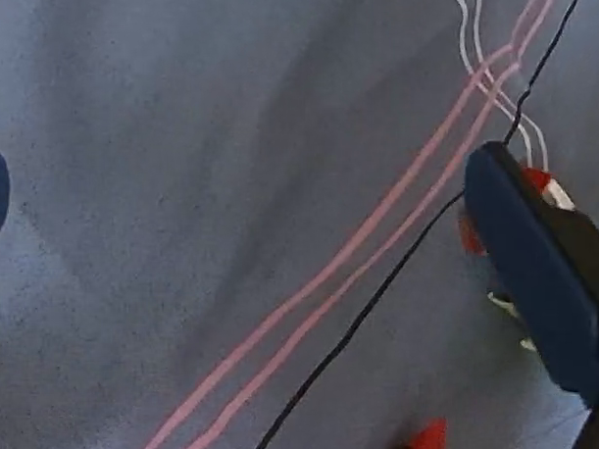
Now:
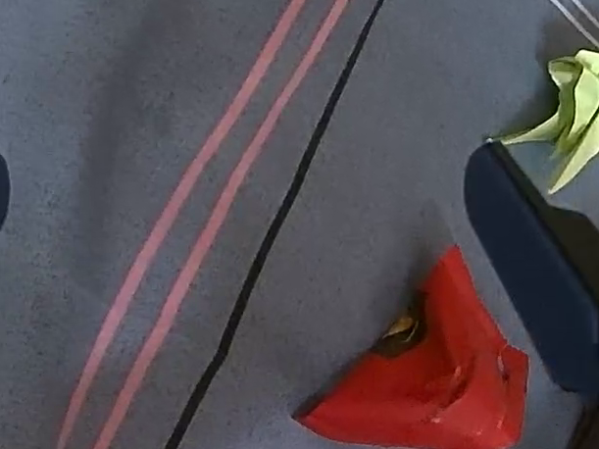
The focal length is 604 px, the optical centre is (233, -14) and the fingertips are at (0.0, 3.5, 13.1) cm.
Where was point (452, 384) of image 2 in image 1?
out of view
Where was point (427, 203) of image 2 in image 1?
[428, 378]
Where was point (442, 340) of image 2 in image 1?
out of view
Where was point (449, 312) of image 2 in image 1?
out of view
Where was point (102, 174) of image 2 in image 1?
[218, 303]
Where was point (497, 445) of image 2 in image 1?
out of view
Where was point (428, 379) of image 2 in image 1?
out of view
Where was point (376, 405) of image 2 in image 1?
out of view
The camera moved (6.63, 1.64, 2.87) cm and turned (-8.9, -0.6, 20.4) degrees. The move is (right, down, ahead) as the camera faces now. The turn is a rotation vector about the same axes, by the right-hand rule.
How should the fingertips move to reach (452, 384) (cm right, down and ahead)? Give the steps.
In image 1: out of view, so can't triangulate
Depth by eye: about 15.1 cm
Right of the camera: about 6.9 cm
Down from the camera: about 12.6 cm
From the fingertips = (right, down, depth) - fingertips = (6.9, 12.6, 15.1) - (0.0, 3.5, 13.1) = (6.9, 9.1, 2.0) cm
If I closed now, would that point be between the fingertips? no
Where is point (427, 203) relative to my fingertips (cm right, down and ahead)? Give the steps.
In image 1: (428, 378)
Lens distortion: too large to triangulate
Depth by eye: about 21.5 cm
Right of the camera: about 7.6 cm
Down from the camera: about 8.4 cm
From the fingertips = (right, down, depth) - fingertips = (7.6, 8.4, 21.5) - (0.0, 3.5, 13.1) = (7.6, 4.9, 8.4) cm
If I closed now, would that point be between the fingertips? no
